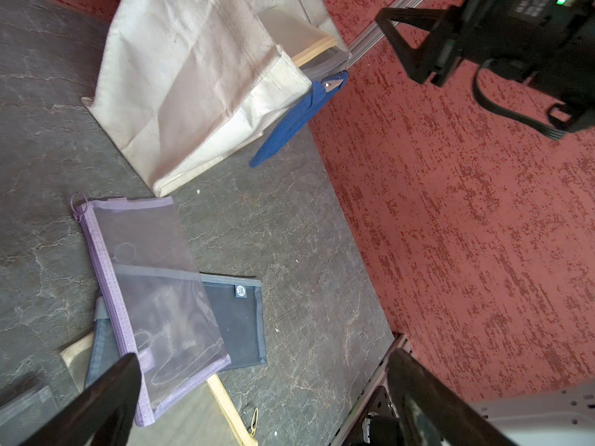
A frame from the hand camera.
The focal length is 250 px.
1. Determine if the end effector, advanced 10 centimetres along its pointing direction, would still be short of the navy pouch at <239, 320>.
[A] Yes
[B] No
A
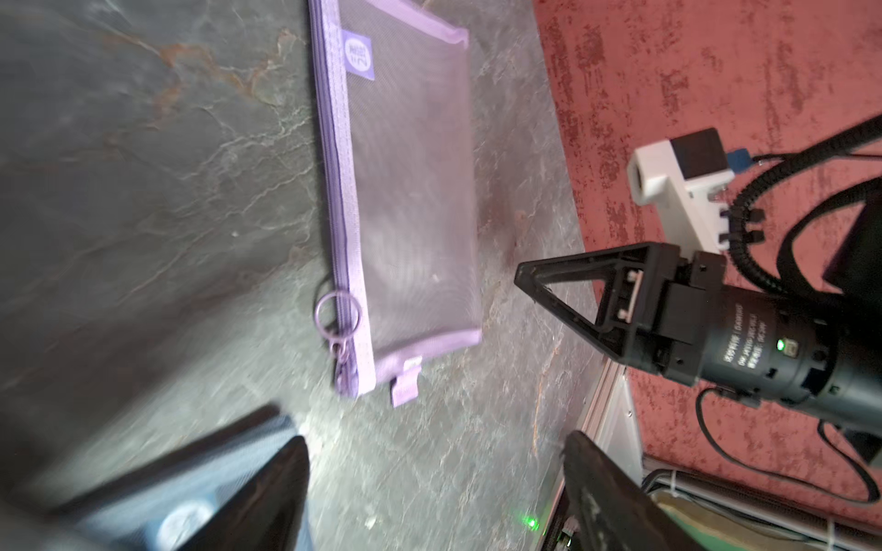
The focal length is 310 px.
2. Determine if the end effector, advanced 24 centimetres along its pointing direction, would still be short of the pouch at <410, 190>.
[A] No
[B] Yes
A
